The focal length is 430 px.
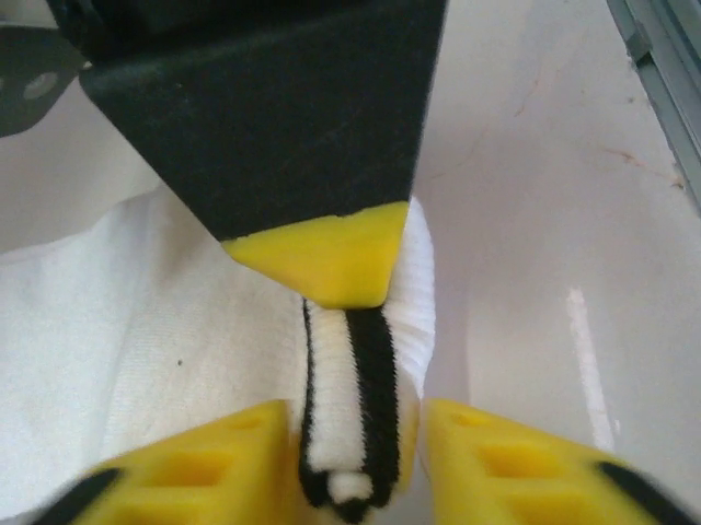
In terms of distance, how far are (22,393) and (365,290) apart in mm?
110

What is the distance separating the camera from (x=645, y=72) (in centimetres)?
16.1

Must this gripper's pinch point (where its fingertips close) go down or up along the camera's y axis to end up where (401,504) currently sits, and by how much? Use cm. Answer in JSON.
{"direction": "down", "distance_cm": 2.3}

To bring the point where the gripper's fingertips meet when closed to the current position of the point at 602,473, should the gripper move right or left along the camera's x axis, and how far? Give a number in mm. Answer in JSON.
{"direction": "right", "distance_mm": 35}

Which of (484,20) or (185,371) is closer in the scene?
(185,371)

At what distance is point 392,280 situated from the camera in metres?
0.10

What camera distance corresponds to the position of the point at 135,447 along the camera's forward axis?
114 mm

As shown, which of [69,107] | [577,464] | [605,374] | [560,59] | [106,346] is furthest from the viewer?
[69,107]

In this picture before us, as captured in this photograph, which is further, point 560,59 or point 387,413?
point 560,59

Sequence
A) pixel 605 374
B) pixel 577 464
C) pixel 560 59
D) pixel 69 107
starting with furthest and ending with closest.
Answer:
pixel 69 107 → pixel 560 59 → pixel 605 374 → pixel 577 464

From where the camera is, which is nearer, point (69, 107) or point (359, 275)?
point (359, 275)

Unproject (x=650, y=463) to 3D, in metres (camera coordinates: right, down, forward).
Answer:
(0.070, 0.047, 0.099)

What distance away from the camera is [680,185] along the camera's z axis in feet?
0.44

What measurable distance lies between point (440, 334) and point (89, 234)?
0.418 ft

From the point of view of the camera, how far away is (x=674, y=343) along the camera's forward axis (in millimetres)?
112

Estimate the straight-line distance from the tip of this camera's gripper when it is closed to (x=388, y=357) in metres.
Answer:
0.01

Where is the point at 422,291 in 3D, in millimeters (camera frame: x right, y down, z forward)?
(18, 8, 109)

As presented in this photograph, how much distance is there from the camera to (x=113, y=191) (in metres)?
0.16

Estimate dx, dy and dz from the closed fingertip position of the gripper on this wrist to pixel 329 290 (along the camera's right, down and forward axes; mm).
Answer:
(-6, -29, 0)

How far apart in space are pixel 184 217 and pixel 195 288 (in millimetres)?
29

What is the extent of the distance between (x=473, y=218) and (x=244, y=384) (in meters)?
0.09

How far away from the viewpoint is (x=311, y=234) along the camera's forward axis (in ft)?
0.26

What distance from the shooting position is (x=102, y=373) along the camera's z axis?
0.13 meters

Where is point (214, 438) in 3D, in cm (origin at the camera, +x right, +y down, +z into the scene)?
(-2.4, 3.0, 7.4)

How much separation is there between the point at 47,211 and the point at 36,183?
0.059ft

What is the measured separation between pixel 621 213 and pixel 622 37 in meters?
0.09

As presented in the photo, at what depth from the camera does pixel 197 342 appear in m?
0.13
